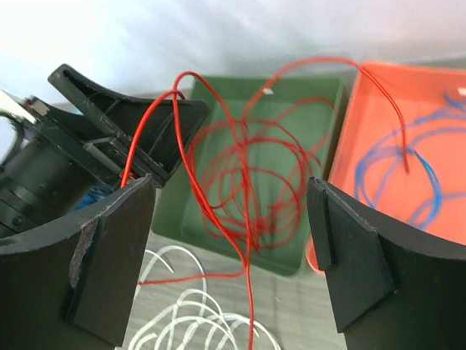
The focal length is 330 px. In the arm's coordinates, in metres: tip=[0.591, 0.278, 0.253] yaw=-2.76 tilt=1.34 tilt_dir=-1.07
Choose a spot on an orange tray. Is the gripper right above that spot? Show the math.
Orange tray: at (369, 141)
Where the gripper would land: (332, 251)
Error right in the image ~ 0.053 m
Error up in the image ~ 0.108 m
Image right, in the arm's axes = (cos(yaw), sin(yaw)) = (cos(-2.76), sin(-2.76)) = (-0.928, -0.372)
Image up, in the arm's axes = (-sin(yaw), cos(yaw)) = (0.372, -0.928)
Move = error right * image right + error up * image up = 0.053 * (-0.928, -0.372) + 0.108 * (0.372, -0.928) = (-0.009, -0.120) m
Goal = tip + move = (0.591, 0.278) + (-0.009, -0.120) = (0.582, 0.158) m
Length of the move = sqrt((-0.009)**2 + (-0.120)**2) = 0.120 m
Lined up (within 0.02 m)? 0.120 >= 0.02, so no
